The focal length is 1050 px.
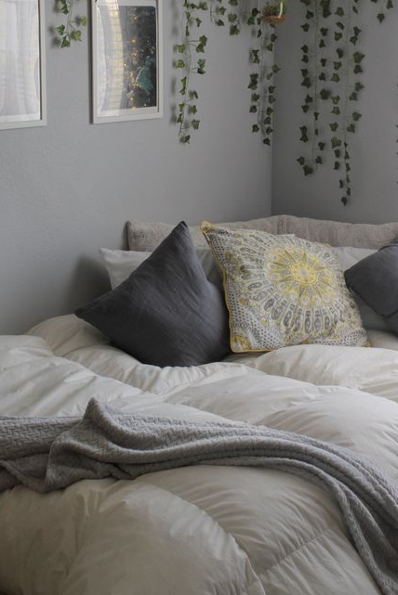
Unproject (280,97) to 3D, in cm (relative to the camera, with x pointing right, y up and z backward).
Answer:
(36, 87, -456)

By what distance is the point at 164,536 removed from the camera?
2315 millimetres

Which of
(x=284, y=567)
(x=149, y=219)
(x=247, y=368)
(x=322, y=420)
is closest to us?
(x=284, y=567)

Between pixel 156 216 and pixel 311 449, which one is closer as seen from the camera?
pixel 311 449

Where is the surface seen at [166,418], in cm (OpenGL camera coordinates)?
(-8, -32, -282)

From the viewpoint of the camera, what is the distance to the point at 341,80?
171 inches

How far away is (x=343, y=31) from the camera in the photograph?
4.28m

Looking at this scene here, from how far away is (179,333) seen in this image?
3499 millimetres

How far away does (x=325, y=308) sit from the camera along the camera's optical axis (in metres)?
3.68

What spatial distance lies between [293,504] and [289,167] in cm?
240

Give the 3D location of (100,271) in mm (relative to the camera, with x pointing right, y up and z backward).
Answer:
(-367, 98, -3950)

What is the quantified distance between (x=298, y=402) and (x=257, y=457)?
0.46 metres

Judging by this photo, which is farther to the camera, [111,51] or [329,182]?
[329,182]

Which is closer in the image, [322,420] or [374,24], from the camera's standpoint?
[322,420]

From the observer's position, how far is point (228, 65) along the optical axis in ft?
14.2

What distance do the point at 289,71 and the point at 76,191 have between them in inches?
48.6

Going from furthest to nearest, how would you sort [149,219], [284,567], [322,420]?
[149,219] → [322,420] → [284,567]

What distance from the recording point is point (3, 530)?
254 cm

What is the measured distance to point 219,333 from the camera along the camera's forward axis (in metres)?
3.59

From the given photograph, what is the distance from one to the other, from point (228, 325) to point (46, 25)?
3.95 feet

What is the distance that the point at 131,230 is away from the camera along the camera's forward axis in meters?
4.01

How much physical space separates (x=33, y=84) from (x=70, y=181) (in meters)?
0.39

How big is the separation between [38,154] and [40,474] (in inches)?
55.0
